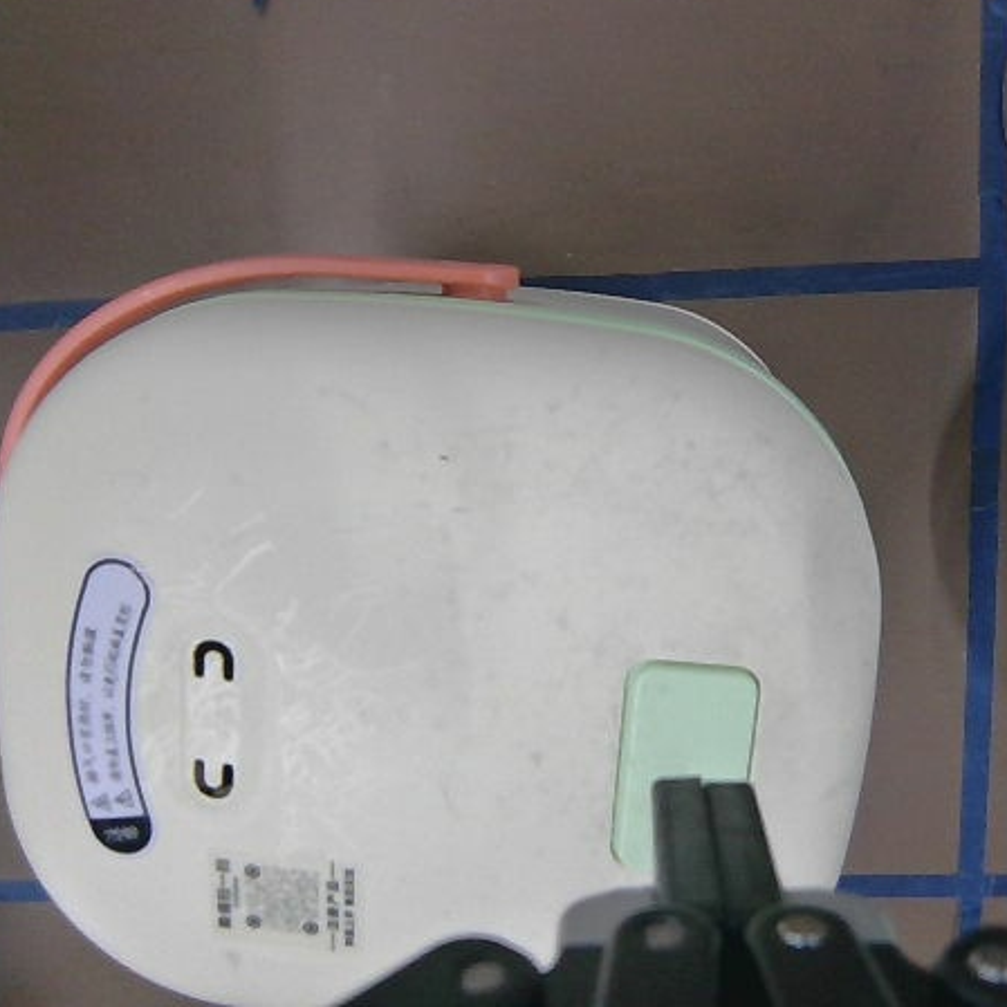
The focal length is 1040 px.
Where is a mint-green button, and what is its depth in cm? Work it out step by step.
Pixel: (687, 747)
Endpoints: (616, 762), (748, 776)
Size in the image = √((748 - 616)² + (776 - 762)²) = 133 px
Physical size ≈ 2.6 cm
Distance from the camera = focal length · physical size / size in the image = 1040 · 2.6 / 133 = 20.3 cm
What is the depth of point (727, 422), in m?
0.197
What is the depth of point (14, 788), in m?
0.213
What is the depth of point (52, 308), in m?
0.379
